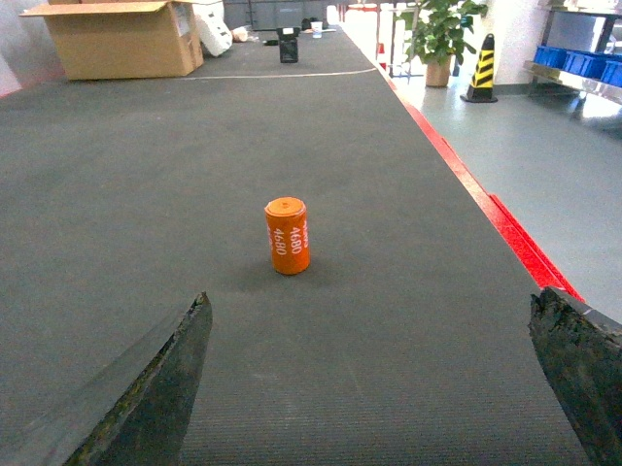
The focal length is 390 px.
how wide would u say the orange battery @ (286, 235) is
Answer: Around 0.041 m, I'd say.
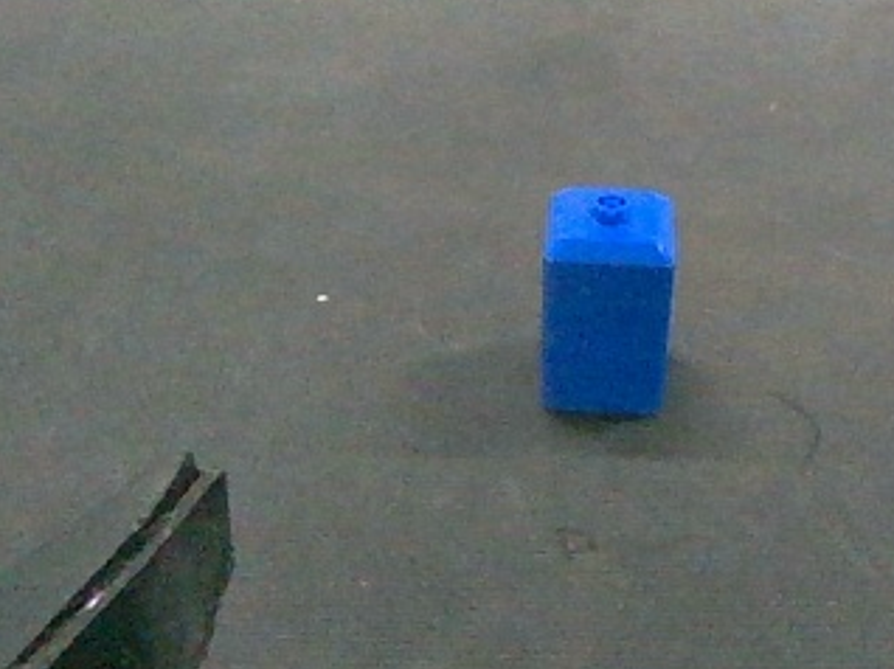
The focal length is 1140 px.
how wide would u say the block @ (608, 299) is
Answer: Around 0.044 m, I'd say.
